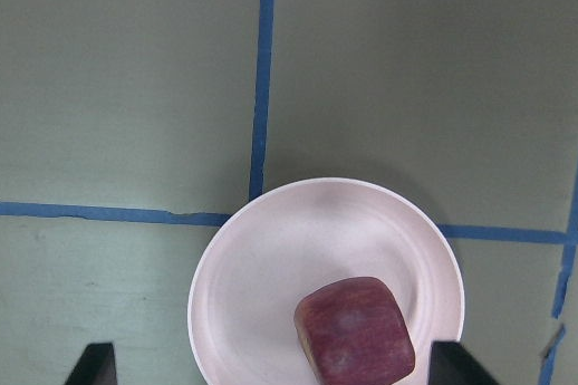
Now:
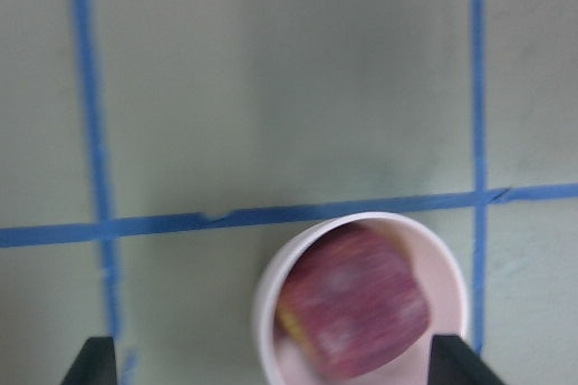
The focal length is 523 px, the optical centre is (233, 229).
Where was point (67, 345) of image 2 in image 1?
[522, 311]
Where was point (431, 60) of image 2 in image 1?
out of view
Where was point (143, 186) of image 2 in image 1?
out of view
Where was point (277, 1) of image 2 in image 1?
out of view
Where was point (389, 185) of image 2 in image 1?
out of view
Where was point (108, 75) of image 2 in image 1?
out of view
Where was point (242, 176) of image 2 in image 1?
out of view
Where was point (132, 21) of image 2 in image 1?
out of view
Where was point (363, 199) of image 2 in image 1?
out of view
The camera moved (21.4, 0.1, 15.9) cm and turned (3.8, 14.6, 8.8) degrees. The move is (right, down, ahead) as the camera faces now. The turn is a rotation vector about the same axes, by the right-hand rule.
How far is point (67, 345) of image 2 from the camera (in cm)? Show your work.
In image 1: (522, 311)
Lens distortion: small
Corrected for the turn = (522, 311) rotated by (-3.8, -14.6, -8.8) degrees = (379, 305)
Shift in x = 379 - 67 = 312 px
Pixels from centre = 379 - 233 = 146 px
Depth = (focal length * move right - pixels from centre * move ahead) / shift = (523 * 21.4 - 146 * 15.9) / 312 = (11192.2 - 2321.4) / 312 = 8870.8 / 312 = 28.4 cm
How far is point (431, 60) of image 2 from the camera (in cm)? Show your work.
In image 1: out of view, so can't triangulate
Depth ~ 32.9 cm
